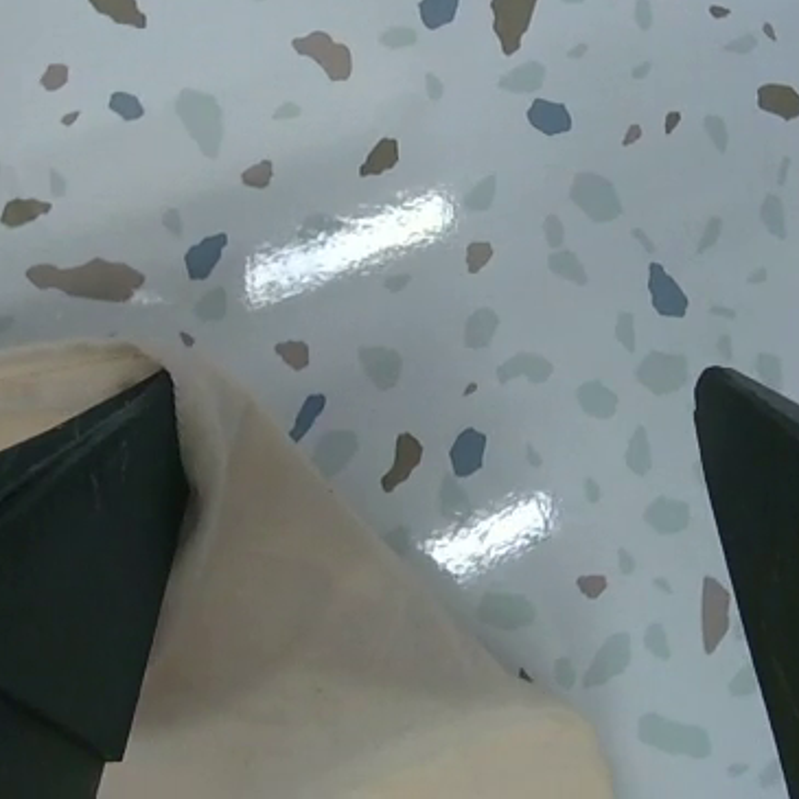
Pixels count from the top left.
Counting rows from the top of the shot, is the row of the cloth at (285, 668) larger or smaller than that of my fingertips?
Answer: Larger
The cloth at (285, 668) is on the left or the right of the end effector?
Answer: Left
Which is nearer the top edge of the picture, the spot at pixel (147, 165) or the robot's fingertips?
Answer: The spot at pixel (147, 165)
